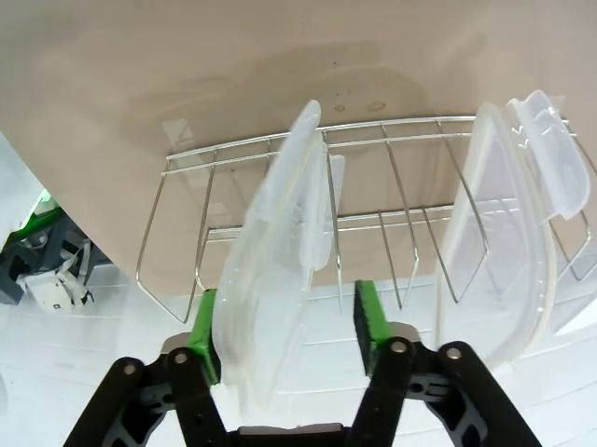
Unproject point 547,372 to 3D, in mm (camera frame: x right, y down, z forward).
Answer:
(1011, 581, 1030)

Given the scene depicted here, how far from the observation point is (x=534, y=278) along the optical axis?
88 millimetres

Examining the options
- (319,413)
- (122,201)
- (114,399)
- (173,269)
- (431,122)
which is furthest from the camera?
(319,413)

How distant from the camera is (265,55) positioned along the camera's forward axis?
0.564ft

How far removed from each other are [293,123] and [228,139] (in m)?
0.045

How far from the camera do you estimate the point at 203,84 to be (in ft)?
0.608

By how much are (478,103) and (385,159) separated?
0.077m

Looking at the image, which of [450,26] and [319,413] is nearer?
[450,26]

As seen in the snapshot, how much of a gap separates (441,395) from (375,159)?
0.172 metres

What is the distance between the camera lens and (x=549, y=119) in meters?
0.099

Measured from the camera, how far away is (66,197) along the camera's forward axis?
26.0 cm

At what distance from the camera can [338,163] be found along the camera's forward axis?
0.230m

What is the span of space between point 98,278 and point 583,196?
7.410ft

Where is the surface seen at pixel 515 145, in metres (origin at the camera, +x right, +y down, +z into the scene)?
(0.087, -0.034, 0.114)

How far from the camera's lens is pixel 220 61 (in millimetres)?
174

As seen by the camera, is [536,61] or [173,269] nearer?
[536,61]

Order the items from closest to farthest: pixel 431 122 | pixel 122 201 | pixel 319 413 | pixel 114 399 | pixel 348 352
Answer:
1. pixel 114 399
2. pixel 431 122
3. pixel 122 201
4. pixel 319 413
5. pixel 348 352

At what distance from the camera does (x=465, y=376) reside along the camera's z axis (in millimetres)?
85

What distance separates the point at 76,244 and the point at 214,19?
2052mm

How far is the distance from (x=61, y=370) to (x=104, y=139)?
1976mm

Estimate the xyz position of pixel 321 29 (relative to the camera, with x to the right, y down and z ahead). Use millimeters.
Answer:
(12, -107, 159)

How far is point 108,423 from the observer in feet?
0.231

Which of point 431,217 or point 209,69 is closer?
point 209,69
